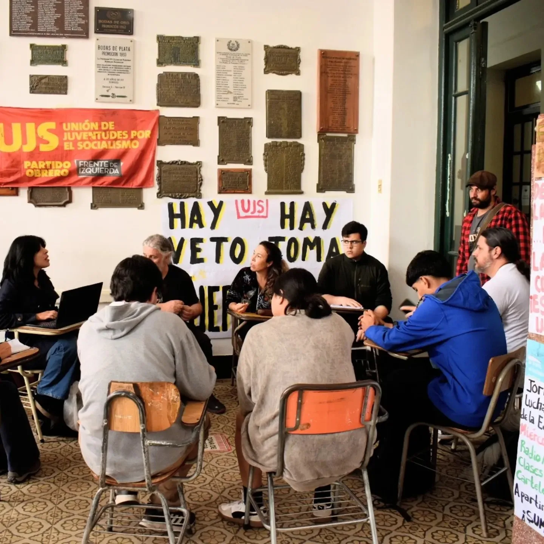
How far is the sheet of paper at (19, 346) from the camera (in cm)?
313.1
